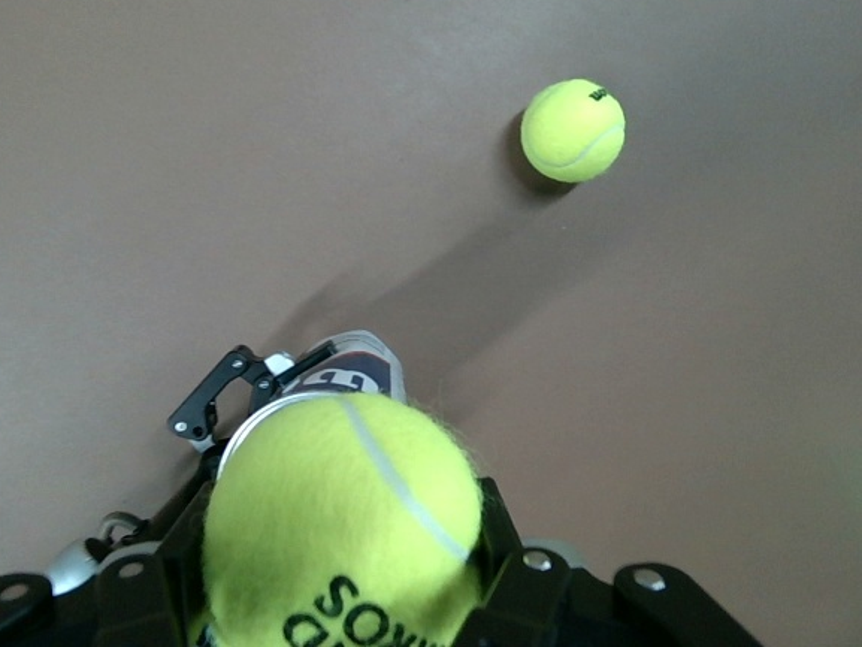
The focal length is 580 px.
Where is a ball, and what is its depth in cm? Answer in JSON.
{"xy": [574, 123], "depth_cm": 36.7}
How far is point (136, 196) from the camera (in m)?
0.401
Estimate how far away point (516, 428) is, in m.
0.452
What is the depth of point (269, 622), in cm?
11.0
